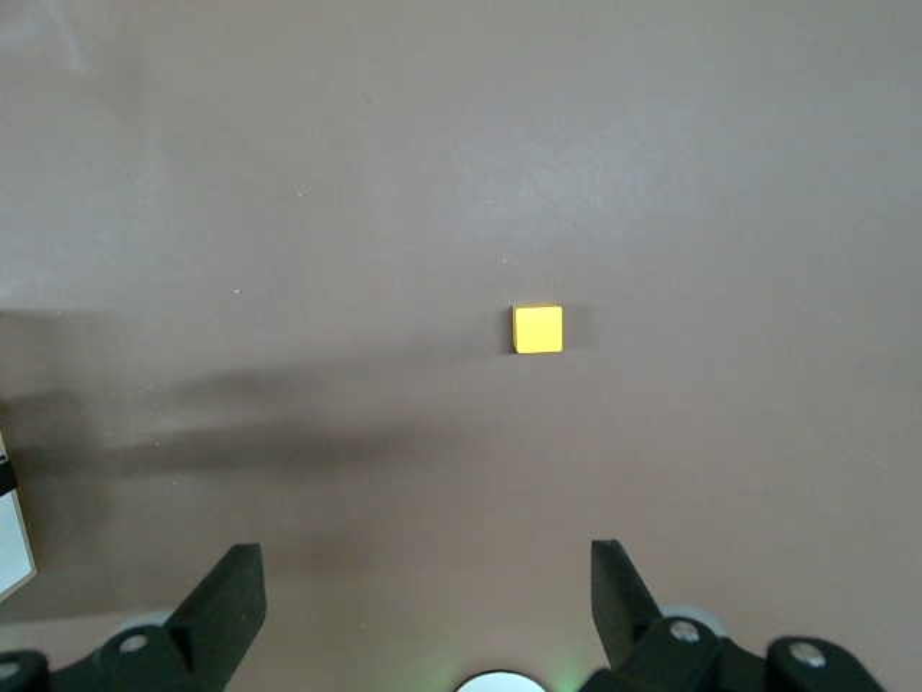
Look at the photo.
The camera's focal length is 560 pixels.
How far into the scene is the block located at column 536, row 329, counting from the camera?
Its depth is about 60.9 centimetres.
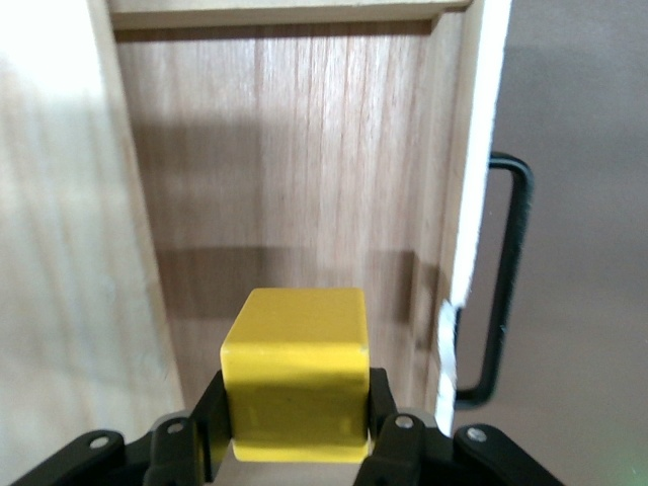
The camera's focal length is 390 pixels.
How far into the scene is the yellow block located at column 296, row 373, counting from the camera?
Its depth is about 12.9 centimetres.
